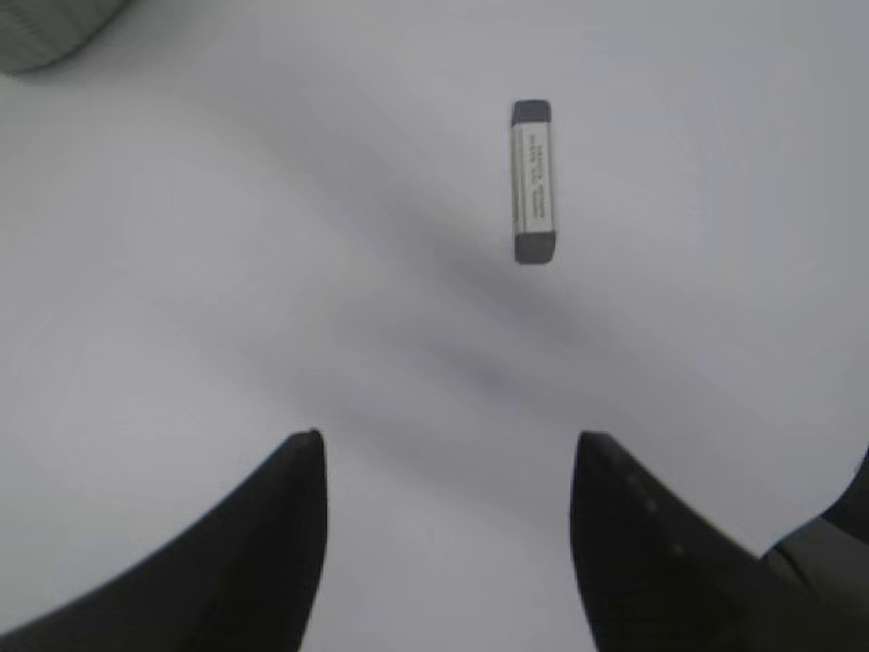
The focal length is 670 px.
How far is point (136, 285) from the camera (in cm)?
25.4
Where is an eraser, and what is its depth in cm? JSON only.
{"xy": [532, 181], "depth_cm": 27.2}
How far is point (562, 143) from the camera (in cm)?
27.9
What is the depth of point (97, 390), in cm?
25.0
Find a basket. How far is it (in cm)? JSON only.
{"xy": [54, 21], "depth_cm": 22.8}
